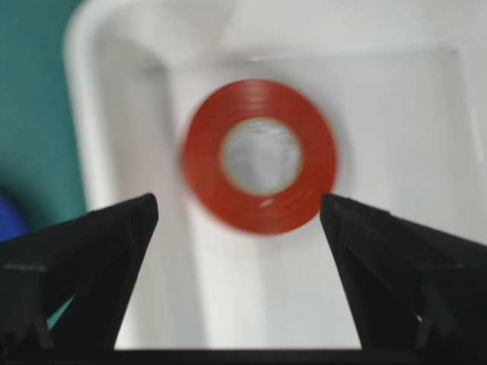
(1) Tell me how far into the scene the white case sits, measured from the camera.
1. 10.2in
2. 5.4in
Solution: 1
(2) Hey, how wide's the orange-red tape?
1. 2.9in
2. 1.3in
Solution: 1
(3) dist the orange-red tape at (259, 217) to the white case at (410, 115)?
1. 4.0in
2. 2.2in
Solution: 1
